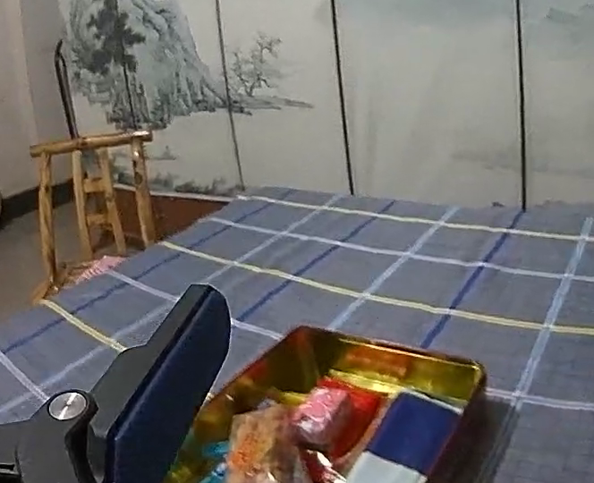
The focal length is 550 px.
Prompt: Depth comparison between the spot at 373,333 and the red wrapper at 322,412: which is farther? Return JSON.
Response: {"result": "spot at 373,333"}

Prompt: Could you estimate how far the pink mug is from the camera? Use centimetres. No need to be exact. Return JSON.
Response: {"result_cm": null}

